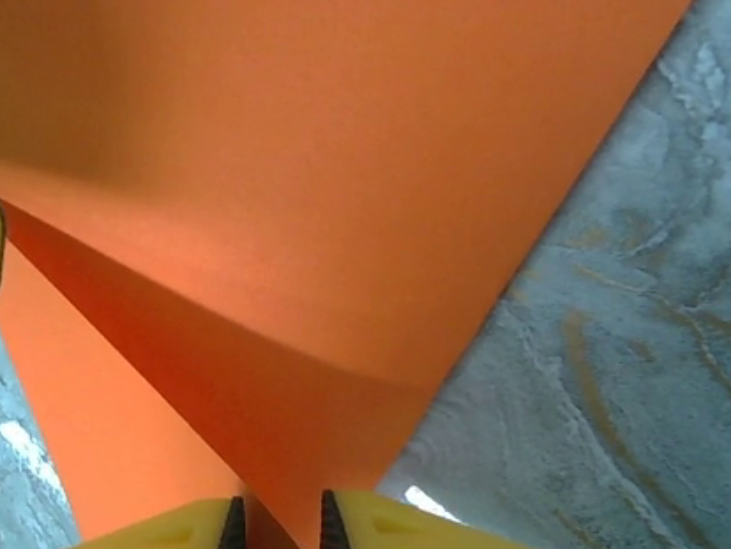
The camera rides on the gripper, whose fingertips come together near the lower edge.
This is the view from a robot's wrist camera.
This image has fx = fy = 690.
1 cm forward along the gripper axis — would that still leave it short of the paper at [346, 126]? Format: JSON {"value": true}
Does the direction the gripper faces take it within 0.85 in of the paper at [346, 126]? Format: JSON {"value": false}
